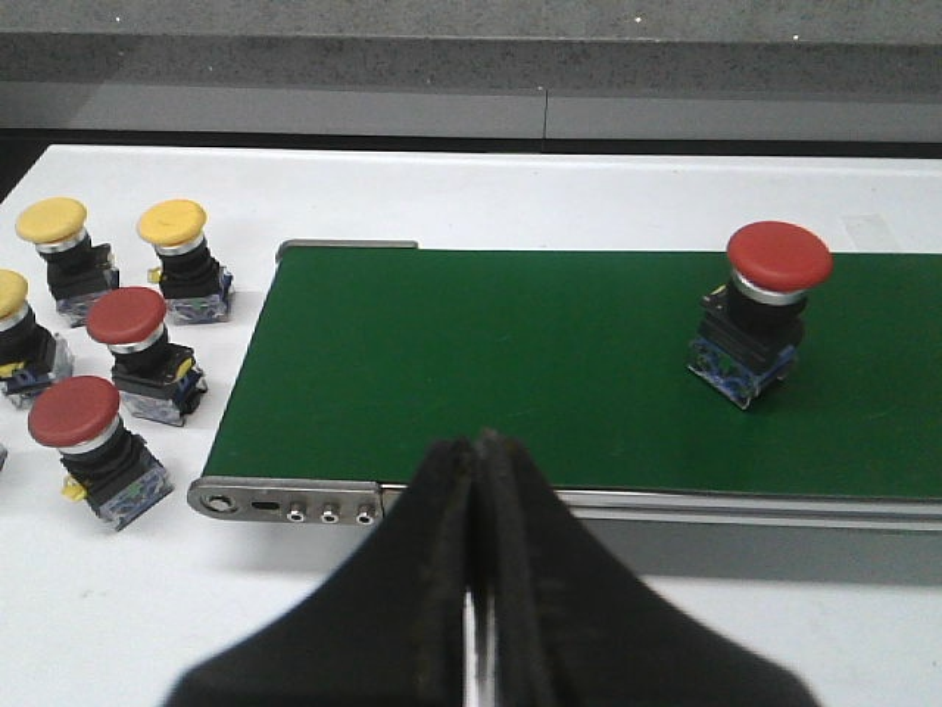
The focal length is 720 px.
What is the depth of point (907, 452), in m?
0.302
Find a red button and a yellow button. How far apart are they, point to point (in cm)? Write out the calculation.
Red button: at (780, 257), depth ≈ 28.1 cm
Yellow button: at (174, 221), depth ≈ 41.2 cm
Gap across the image ≈ 29.0 cm
Depth gap = 41.2 - 28.1 = 13.1 cm
Distance = √(gap across the image² + depth gap²) = √(29.0² + 13.1²) = 31.8 cm
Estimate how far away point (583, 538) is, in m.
0.081
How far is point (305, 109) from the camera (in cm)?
57.6
